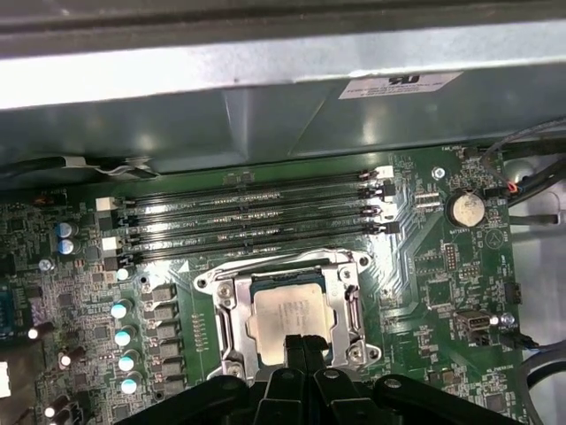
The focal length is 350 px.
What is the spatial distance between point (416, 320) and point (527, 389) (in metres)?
0.08

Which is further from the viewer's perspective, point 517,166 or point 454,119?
point 517,166

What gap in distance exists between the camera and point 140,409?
195mm

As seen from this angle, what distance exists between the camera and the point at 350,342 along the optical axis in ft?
0.66

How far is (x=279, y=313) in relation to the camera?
0.20 m

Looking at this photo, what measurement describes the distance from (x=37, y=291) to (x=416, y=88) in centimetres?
20.7

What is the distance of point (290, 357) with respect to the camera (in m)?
0.14

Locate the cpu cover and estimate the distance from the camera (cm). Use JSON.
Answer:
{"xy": [353, 305], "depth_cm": 20.0}

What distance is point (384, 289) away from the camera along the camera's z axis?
0.21m

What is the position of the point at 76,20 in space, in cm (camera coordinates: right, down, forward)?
(-2.8, -2.7, 4.8)

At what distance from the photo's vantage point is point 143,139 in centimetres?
13.6

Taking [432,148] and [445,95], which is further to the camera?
[432,148]

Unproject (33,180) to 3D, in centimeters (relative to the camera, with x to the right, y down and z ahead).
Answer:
(-11.9, -1.7, 16.6)

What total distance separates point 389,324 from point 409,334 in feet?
0.04

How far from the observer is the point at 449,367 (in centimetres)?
21.3

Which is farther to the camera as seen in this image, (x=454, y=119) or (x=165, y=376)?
(x=165, y=376)

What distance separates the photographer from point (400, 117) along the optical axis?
132 mm

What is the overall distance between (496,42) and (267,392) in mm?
100
